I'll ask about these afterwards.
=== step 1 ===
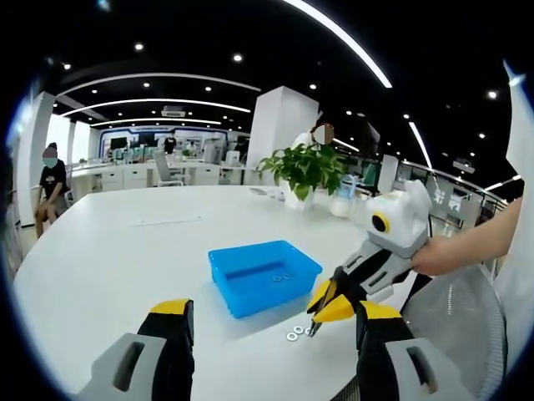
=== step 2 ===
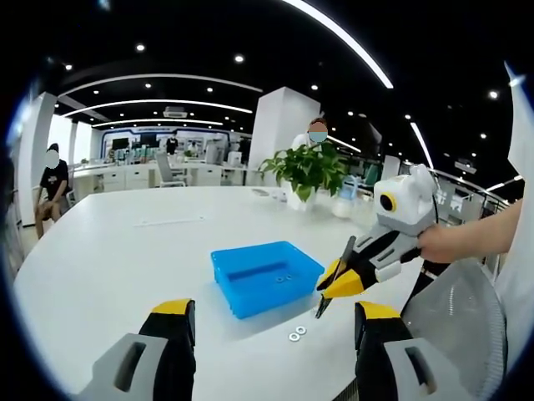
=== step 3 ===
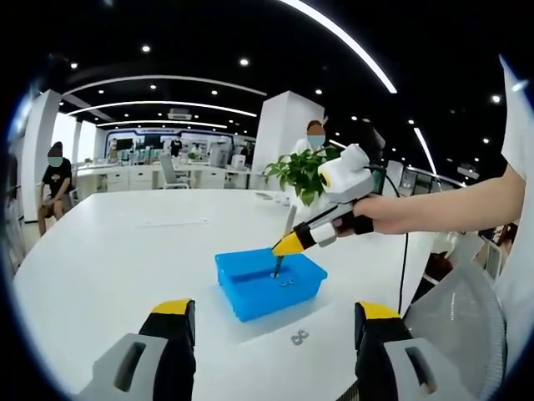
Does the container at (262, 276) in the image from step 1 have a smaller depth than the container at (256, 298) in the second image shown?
no
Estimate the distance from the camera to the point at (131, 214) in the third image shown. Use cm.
49
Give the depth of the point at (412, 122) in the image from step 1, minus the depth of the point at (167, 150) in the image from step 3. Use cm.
-171
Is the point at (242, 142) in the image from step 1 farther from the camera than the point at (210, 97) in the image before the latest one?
yes
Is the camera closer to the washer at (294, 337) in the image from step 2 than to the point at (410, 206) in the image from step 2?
no
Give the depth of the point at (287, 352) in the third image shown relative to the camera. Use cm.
18
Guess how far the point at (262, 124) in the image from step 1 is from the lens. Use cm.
314
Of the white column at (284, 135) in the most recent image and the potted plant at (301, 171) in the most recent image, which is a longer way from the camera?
white column
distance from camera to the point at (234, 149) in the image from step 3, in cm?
491
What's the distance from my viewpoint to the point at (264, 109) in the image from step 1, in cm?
308
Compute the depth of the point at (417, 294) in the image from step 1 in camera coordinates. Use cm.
26
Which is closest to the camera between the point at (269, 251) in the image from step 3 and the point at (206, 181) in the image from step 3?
point at (269, 251) in the image from step 3
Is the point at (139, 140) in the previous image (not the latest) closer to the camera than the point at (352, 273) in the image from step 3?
no
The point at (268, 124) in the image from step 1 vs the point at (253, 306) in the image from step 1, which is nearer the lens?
point at (253, 306) in the image from step 1
